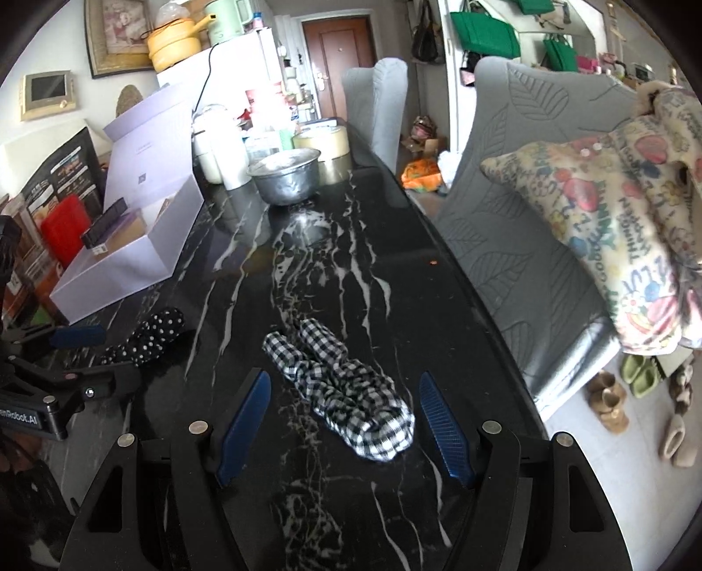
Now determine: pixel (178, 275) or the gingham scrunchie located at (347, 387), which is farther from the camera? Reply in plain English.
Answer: For pixel (178, 275) versus the gingham scrunchie located at (347, 387), the deeper object is pixel (178, 275).
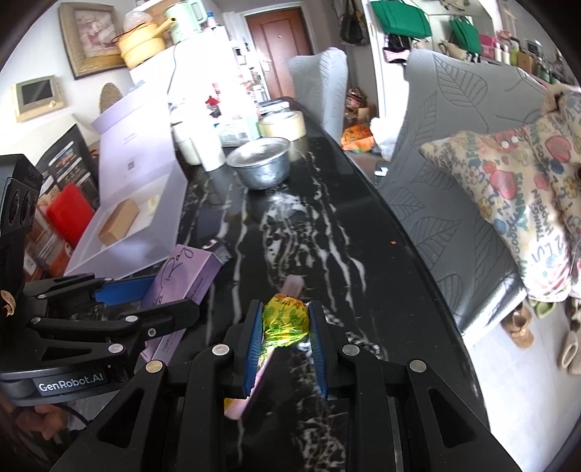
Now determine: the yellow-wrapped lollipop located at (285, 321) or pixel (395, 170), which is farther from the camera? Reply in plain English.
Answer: For the yellow-wrapped lollipop located at (285, 321) versus pixel (395, 170), the deeper object is pixel (395, 170).
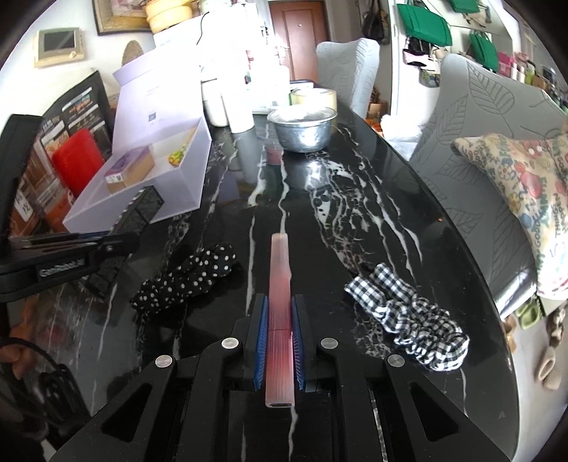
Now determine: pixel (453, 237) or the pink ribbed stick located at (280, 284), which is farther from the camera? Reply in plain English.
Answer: For pixel (453, 237) versus the pink ribbed stick located at (280, 284), the deeper object is pixel (453, 237).
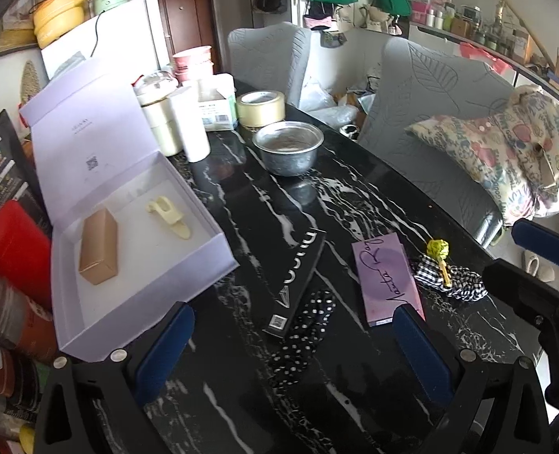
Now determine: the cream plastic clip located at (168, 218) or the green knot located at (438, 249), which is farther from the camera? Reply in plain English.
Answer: For the cream plastic clip located at (168, 218) versus the green knot located at (438, 249), the deeper object is the cream plastic clip.
